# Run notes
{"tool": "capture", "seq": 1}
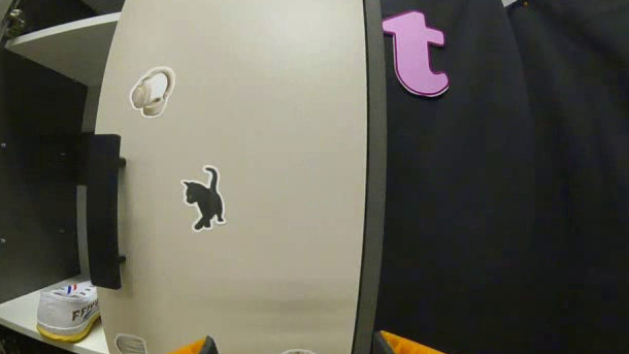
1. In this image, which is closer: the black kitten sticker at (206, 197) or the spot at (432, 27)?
the black kitten sticker at (206, 197)
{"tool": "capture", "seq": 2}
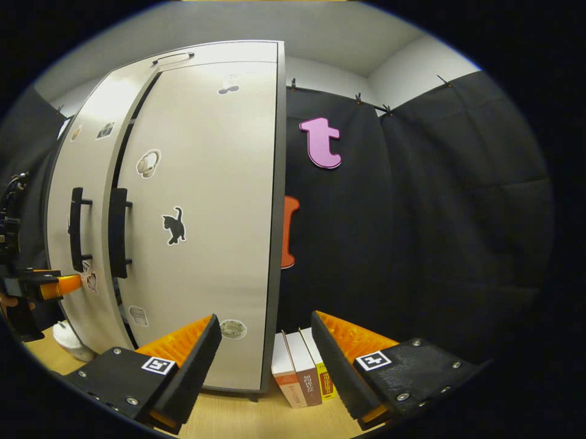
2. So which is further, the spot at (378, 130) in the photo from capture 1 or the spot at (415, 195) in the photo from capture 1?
the spot at (415, 195) in the photo from capture 1
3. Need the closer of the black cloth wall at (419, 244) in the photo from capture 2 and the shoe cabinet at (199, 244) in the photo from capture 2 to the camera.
the shoe cabinet
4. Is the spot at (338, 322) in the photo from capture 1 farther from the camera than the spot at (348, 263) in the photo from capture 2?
no
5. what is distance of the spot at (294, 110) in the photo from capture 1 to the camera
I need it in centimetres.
about 26.9 centimeters
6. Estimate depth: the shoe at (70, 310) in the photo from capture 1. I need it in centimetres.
about 26.3 centimeters
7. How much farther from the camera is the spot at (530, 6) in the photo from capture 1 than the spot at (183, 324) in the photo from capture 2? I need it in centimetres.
57.9 centimeters
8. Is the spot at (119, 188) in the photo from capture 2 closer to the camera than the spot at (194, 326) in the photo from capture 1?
yes
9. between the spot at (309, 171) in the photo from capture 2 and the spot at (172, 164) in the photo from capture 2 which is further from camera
the spot at (309, 171) in the photo from capture 2
